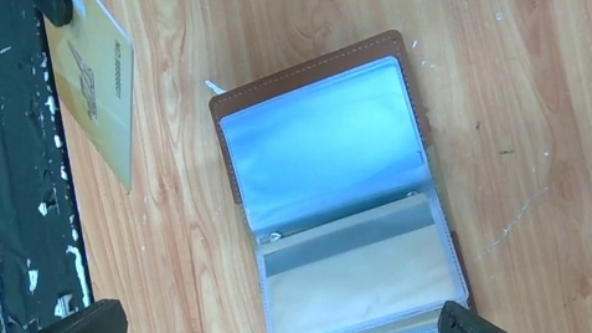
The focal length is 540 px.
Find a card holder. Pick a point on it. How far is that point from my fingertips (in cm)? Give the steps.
Where the fingertips would meet: at (275, 314), depth ≈ 14.9 cm
Card holder: at (322, 126), depth ≈ 26.0 cm
Ahead = object depth − fingertip depth = 26.0 − 14.9 = 11.1 cm
Right of the fingertips ≈ 1.8 cm
Down from the fingertips ≈ -7.7 cm
Straight-line distance = √(ahead² + right² + down²) = √(11.1² + 1.8² + (-7.7)²) = 13.6 cm
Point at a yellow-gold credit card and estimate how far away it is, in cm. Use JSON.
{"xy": [91, 45], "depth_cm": 16.5}
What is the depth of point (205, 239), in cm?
29.6
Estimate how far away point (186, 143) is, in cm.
29.9
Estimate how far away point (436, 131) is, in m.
0.261
